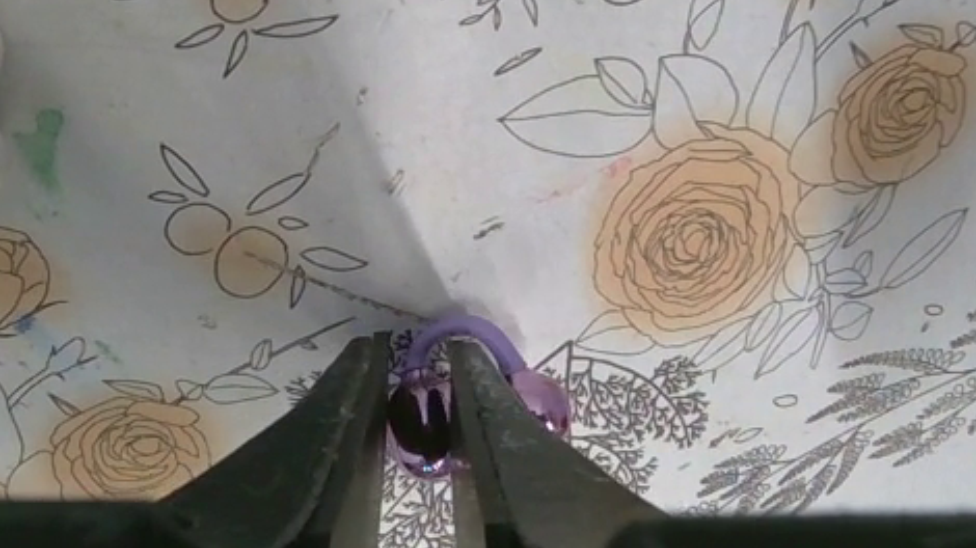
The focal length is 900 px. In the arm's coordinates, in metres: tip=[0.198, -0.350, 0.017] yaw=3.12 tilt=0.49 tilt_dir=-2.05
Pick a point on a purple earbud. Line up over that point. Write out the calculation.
Purple earbud: pixel (420, 403)
Where the gripper would land: (411, 351)
Offset right in the picture ≈ 0.000 m
Offset up in the picture ≈ -0.007 m
Picture right, in the arm's axes = (cos(yaw), sin(yaw)) = (cos(3.12), sin(3.12)) = (-1.000, 0.022)
Picture up, in the arm's axes = (-sin(yaw), cos(yaw)) = (-0.022, -1.000)
Move = offset right × picture right + offset up × picture up = 0.000 × (-1.000, 0.022) + (-0.007) × (-0.022, -1.000) = (0.000, 0.007) m
Goal = tip + move = (0.198, -0.350) + (0.000, 0.007) = (0.198, -0.343) m
Length of the move = √(0.000² + 0.007²) = 0.007 m
Lined up before the move (within 0.02 m)? 0.007 < 0.02, so yes
